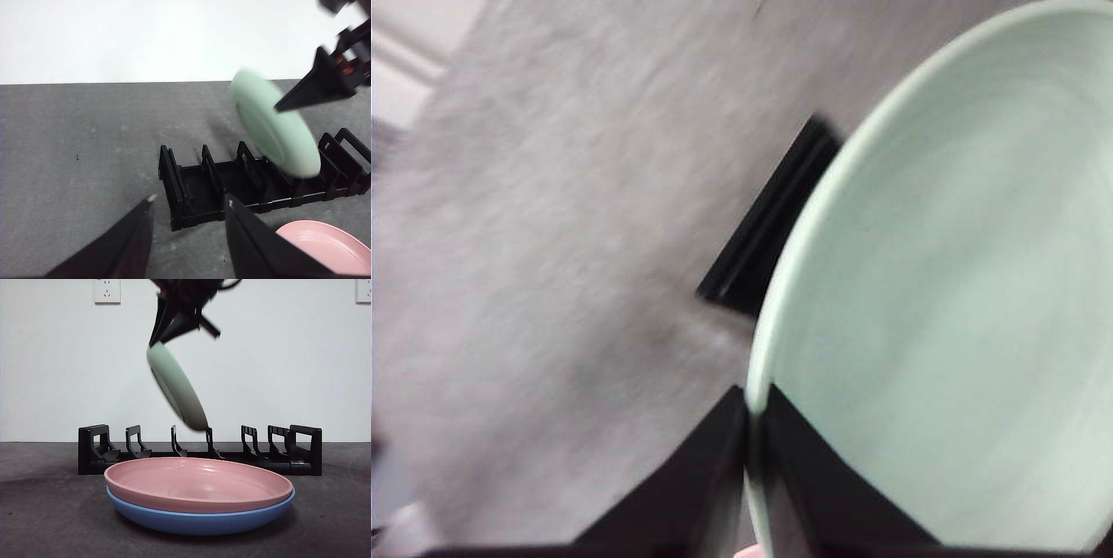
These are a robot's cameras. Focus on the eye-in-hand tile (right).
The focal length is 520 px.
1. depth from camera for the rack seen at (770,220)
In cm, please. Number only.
28.7
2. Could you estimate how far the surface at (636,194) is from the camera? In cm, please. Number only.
42.9
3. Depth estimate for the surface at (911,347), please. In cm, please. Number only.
15.3
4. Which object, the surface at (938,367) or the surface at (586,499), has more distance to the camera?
surface at (586,499)
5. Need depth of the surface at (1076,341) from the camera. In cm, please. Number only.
17.9
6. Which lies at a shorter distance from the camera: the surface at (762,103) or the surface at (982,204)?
surface at (982,204)
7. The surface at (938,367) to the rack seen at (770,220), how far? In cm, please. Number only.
14.9
